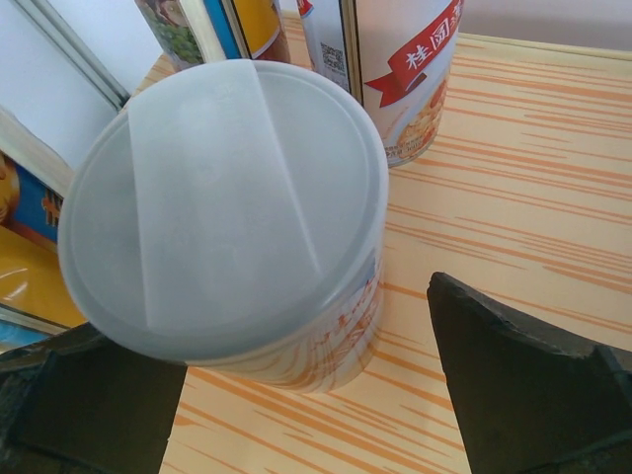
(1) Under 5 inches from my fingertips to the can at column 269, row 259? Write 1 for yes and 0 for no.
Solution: 1
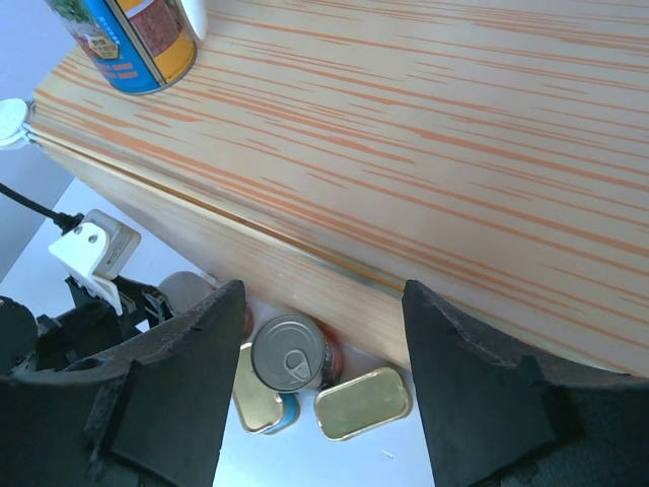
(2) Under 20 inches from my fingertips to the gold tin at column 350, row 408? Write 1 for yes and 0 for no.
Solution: 1
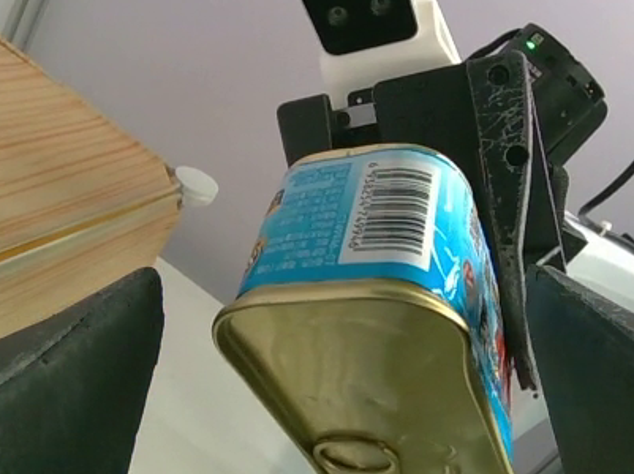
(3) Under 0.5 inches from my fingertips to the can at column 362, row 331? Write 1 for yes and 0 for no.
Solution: 0
